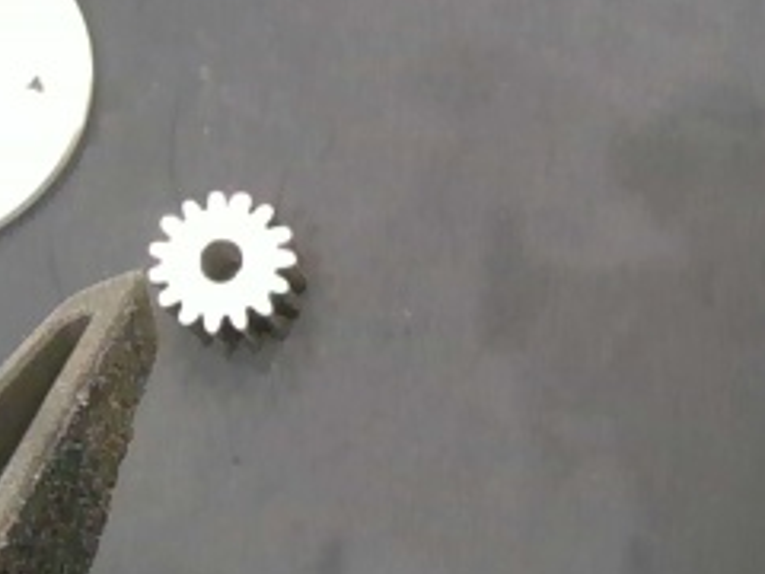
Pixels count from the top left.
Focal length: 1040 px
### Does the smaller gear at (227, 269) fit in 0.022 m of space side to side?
no

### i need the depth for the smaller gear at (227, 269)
Its depth is about 0.377 m.

